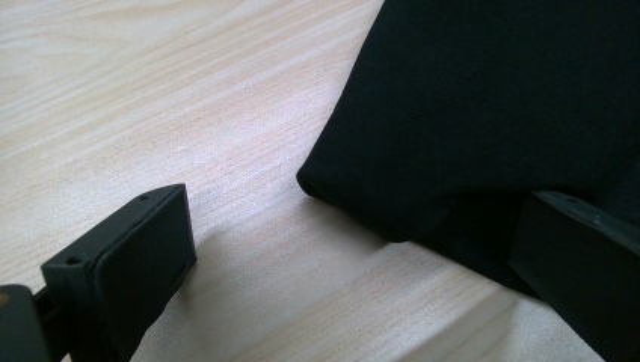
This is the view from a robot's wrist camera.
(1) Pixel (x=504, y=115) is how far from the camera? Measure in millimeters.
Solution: Pixel (x=504, y=115) sits 91mm from the camera.
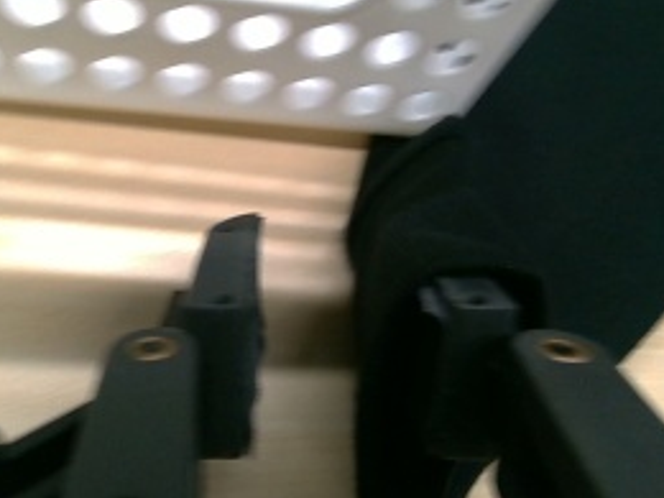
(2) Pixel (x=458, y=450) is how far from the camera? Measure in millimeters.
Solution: Pixel (x=458, y=450) sits 82mm from the camera.
